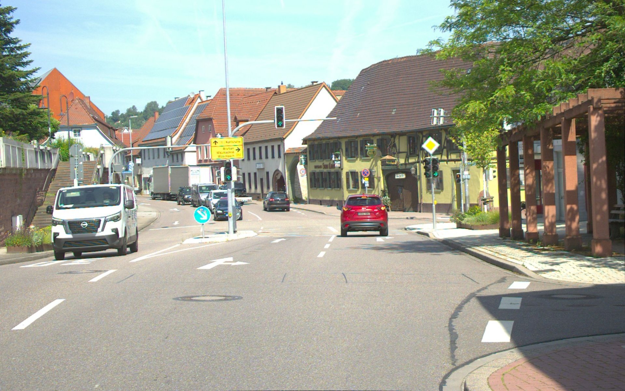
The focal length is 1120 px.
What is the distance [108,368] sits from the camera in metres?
8.80

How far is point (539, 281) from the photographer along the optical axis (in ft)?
57.4

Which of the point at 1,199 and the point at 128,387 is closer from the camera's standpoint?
the point at 128,387

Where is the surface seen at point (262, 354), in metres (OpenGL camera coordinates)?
(-0.41, -1.39, -9.59)

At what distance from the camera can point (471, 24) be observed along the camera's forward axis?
86.6 feet

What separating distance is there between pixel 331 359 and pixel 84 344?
239 cm

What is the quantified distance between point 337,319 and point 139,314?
7.55 feet

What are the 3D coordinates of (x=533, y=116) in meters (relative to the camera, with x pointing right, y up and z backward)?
(5.18, 1.74, -25.89)

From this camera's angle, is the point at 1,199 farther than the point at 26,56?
No

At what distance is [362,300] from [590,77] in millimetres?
13086

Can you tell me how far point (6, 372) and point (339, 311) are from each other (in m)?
4.78

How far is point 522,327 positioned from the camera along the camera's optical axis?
36.4ft

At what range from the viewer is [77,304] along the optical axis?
13.4 metres

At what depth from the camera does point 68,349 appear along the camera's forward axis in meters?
9.75

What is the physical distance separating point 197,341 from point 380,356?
1828 mm

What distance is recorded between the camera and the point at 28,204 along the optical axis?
171ft

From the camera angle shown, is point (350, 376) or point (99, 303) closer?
point (350, 376)

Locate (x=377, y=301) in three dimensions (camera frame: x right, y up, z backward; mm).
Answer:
(807, -1310, -13443)

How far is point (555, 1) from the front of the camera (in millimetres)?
27072

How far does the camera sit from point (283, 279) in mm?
17077

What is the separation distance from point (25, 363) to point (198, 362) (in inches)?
55.1

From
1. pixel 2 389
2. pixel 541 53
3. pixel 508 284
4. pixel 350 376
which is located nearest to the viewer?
pixel 2 389

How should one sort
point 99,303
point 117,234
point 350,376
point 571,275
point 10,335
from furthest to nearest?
point 117,234 > point 571,275 > point 99,303 > point 10,335 > point 350,376
